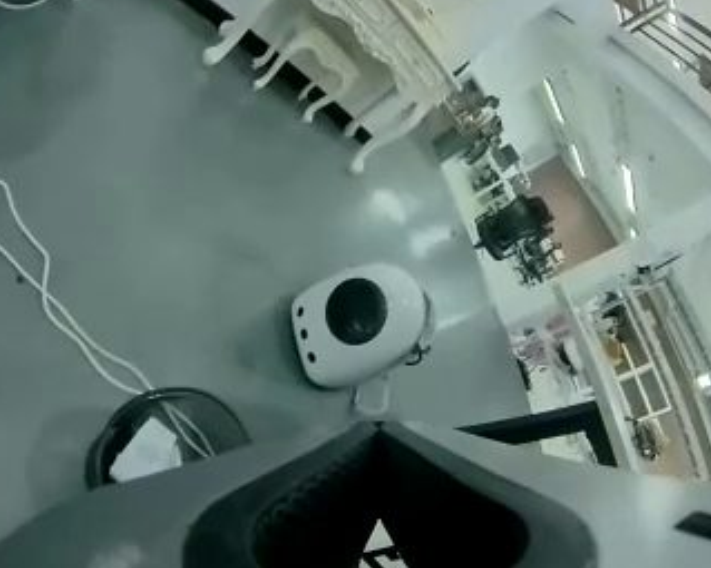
From this vantage point, how far off is the point at <208, 446>? Measure in feet. Number only. Answer: 2
The point at <462, 36>: less than 8 feet from camera? Yes or no? Answer: yes
farther from camera: the point at <266, 174> than the point at <629, 119>? Yes or no? Answer: no
Which one's further back, the point at <79, 268> or the point at <634, 74>? Answer: point at <634, 74>
